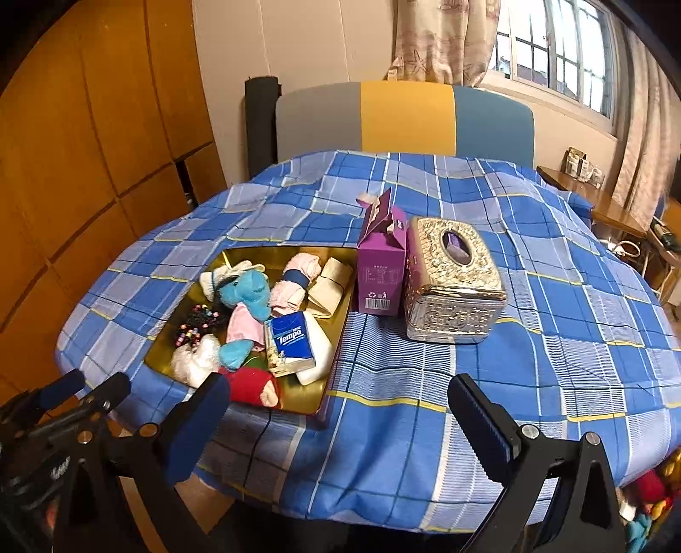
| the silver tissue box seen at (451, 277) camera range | 27.9 centimeters |
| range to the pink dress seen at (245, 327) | 32.6 centimeters |
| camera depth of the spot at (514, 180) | 63.0 centimeters |
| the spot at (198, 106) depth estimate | 99.0 centimeters |
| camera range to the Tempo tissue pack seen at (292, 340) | 29.9 centimeters |
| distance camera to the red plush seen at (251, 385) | 27.7 centimeters |
